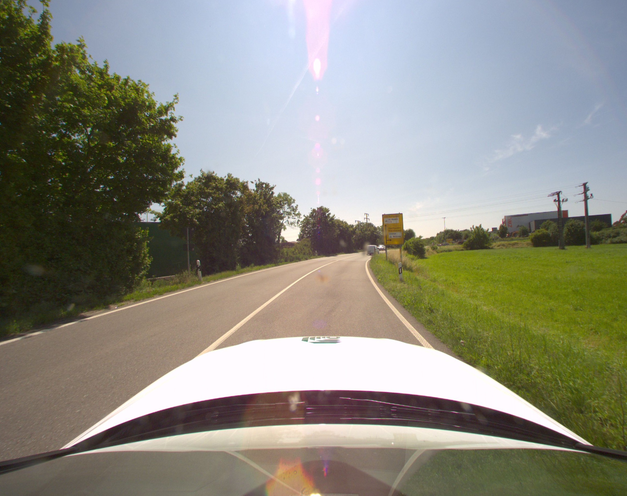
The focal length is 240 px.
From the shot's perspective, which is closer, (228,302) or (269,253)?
(228,302)

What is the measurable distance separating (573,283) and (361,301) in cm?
1457

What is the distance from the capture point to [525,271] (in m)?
18.6

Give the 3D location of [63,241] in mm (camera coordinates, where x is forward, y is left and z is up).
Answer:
(7186, 7477, 191)

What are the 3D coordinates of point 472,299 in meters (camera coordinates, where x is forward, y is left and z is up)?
(9.10, -6.21, -1.99)

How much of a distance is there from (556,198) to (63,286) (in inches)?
3258

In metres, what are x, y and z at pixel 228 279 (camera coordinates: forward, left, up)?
(11.51, 4.11, -1.51)

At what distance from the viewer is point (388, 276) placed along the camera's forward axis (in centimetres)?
1006

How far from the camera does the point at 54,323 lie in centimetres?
504

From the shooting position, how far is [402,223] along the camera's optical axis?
69.1 ft

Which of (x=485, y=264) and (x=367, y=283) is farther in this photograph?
(x=485, y=264)

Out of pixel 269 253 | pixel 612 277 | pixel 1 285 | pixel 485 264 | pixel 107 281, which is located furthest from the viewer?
pixel 485 264

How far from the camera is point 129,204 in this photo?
30.0ft

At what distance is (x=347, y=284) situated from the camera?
965 cm

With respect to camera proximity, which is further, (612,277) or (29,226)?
(612,277)

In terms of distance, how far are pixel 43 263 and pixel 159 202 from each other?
5.05m

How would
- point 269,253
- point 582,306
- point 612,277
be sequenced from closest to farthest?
point 582,306
point 612,277
point 269,253

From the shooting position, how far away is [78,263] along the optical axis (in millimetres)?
7209

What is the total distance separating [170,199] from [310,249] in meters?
28.7

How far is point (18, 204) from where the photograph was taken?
20.6 ft

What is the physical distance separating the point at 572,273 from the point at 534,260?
14.4 m

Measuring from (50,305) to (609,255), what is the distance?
52215mm

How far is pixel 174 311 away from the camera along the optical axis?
19.4 feet
